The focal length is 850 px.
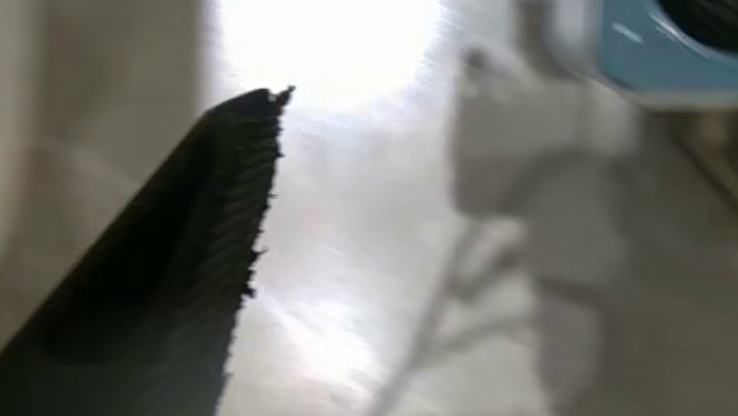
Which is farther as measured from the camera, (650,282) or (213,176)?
(650,282)

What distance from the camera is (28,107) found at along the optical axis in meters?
0.442

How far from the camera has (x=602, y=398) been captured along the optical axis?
1.501ft

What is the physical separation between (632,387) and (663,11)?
0.273 m

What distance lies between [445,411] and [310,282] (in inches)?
3.97

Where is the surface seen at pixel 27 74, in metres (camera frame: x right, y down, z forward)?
(-0.167, -0.066, 0.438)

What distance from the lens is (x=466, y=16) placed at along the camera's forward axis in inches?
16.23

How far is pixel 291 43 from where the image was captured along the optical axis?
42.4 cm

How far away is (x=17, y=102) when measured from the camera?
442 mm

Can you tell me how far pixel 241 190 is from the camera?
0.347ft

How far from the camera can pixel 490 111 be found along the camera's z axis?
423 mm

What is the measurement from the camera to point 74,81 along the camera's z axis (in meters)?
0.437

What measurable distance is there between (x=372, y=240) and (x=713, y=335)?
0.624 ft

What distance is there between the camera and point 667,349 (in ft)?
1.475

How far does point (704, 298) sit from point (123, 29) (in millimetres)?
327

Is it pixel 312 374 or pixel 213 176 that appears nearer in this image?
pixel 213 176

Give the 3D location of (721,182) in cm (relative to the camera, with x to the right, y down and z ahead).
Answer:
(17.8, -1.3, 41.5)

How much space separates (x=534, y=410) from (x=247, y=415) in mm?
153

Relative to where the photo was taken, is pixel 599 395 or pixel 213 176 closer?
pixel 213 176

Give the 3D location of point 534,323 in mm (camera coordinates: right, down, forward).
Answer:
(89, 61, 449)

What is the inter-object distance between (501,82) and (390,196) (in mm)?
80
